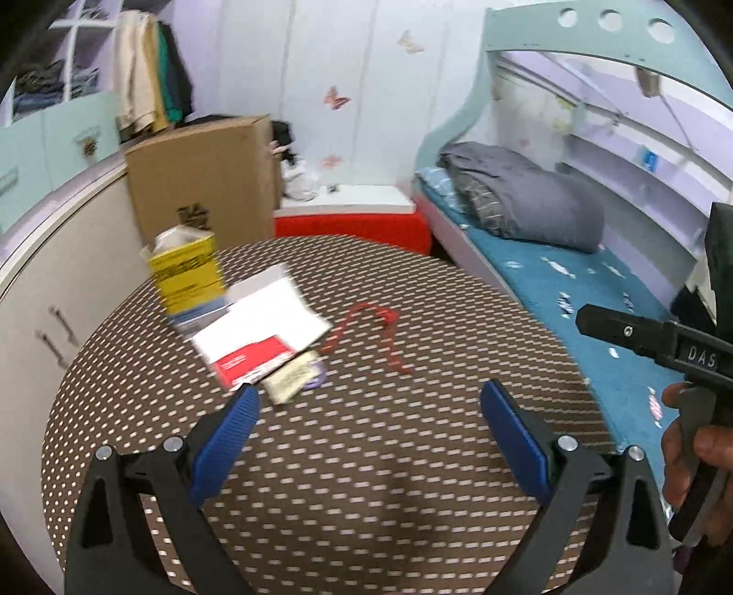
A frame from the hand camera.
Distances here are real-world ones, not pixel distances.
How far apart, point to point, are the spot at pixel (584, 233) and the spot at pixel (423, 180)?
941 millimeters.
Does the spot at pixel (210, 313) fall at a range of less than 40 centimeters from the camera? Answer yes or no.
Yes.
